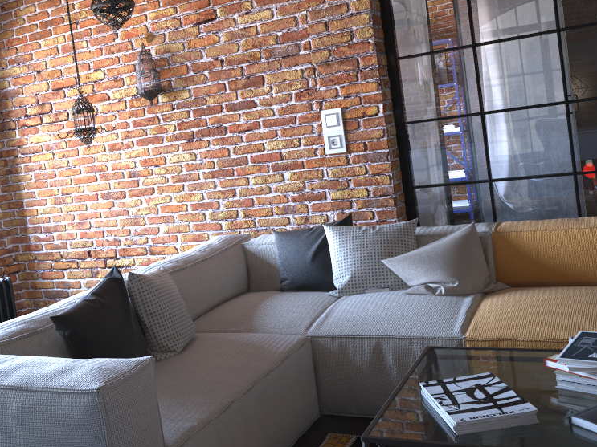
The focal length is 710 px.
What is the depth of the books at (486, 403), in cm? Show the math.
Endpoints: (420, 382), (537, 421)
Actual size ~ 34.8 cm
Size in pixels = sqrt((537 - 420)**2 + (421 - 382)**2) = 123 px
Depth = focal length * actual size / size in pixels = 710 * 34.8 / 123 = 200.9 cm
